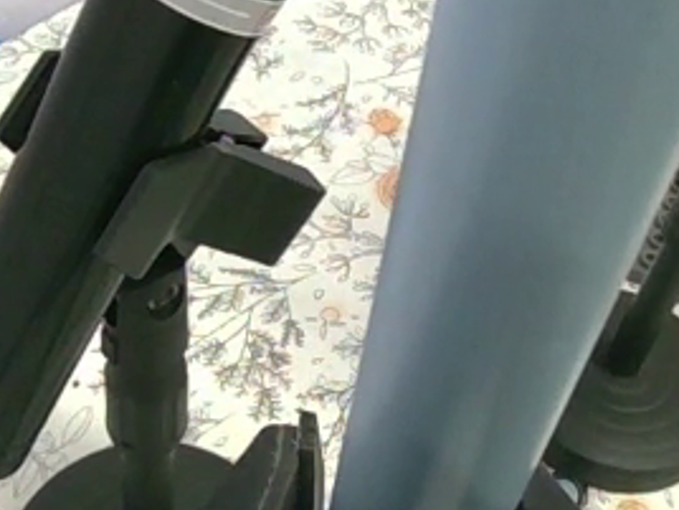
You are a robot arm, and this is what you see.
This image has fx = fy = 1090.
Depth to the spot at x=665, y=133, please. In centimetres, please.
7.2 centimetres
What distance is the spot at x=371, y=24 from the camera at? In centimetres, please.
67.3 centimetres
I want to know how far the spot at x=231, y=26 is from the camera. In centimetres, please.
22.0 centimetres
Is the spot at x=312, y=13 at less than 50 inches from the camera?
yes
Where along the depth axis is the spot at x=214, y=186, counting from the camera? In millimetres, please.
263 millimetres
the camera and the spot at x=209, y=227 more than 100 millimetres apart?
yes
